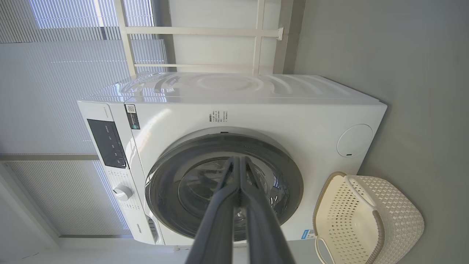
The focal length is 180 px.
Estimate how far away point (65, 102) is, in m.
1.078
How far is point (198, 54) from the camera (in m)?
1.017
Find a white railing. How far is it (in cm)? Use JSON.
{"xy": [256, 32], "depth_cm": 94.8}
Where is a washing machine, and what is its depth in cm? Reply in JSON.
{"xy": [171, 121], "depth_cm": 44.1}
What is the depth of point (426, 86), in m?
0.347
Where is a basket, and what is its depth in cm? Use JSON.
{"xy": [367, 218], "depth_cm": 54.1}
